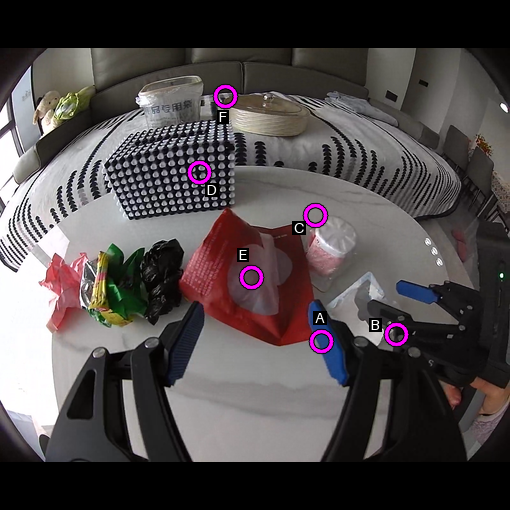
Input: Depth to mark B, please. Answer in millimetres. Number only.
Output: 118
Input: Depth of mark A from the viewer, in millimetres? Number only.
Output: 92
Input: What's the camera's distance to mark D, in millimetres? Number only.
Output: 234
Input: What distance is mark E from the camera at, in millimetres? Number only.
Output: 172
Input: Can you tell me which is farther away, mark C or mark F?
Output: mark F
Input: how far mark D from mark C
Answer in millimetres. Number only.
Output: 186
